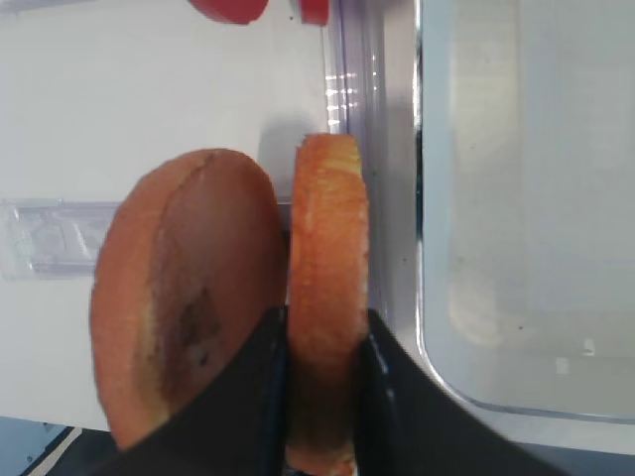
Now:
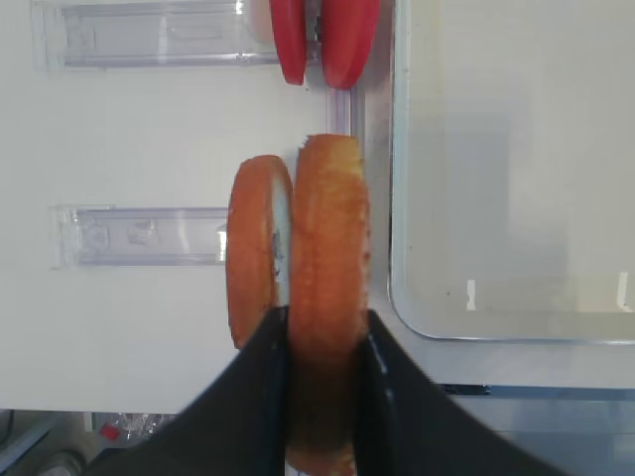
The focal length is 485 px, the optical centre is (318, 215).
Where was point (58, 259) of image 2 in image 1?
[14, 265]
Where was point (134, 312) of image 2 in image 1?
hidden
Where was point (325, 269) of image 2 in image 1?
moved
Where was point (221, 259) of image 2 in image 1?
hidden
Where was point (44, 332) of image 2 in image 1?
[18, 346]
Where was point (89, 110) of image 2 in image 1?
[10, 74]
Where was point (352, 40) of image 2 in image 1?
out of view
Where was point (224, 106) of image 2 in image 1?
[174, 53]
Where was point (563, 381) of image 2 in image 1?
out of view
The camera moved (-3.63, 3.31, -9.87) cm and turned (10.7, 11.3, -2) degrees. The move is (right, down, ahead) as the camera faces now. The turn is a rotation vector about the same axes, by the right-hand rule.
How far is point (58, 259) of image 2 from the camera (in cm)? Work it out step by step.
In image 1: (14, 265)
Lens distortion: small
With the camera's turn undone = (14, 265) rotated by (-10.7, -11.3, 2) degrees = (-161, 362)
Parallax in x = -161 - 58 = -219 px
Pixels from centre = -161 - 318 = -479 px
Depth = (focal length * move right - pixels from centre * move ahead) / parallax = (485 * (-3.63) - (-479) * (-9.87)) / (-219) = (-1760.55 - 4727.73) / (-219) = -6488.28 / (-219) = 29.6 cm
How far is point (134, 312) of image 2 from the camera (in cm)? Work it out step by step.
In image 1: hidden, so can't triangulate
Estimated depth: about 29.8 cm
